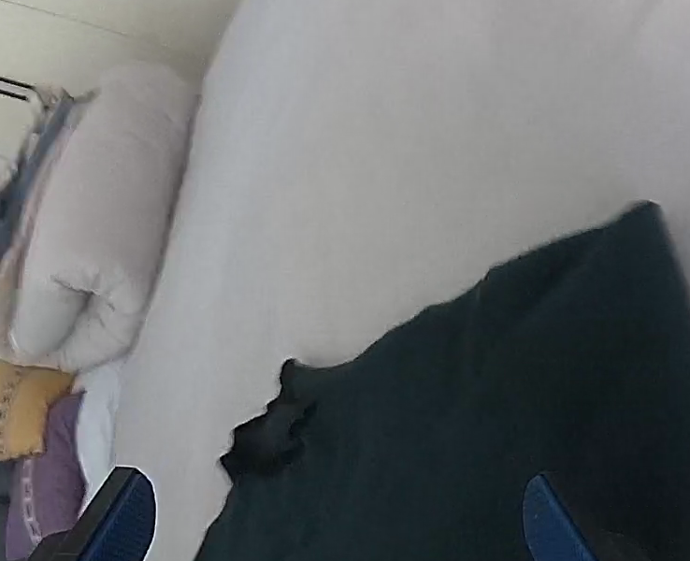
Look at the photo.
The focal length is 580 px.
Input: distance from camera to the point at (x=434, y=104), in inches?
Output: About 16.2 in.
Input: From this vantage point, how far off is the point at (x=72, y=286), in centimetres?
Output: Maybe 119.7 cm.
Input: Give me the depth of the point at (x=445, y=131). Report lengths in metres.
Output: It's 0.388 m away.
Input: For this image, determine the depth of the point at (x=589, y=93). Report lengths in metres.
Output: I'd say 0.272 m.
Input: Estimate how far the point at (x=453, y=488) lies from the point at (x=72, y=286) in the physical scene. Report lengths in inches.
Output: Roughly 45.8 in in a straight line.
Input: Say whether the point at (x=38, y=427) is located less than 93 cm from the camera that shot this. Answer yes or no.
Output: No
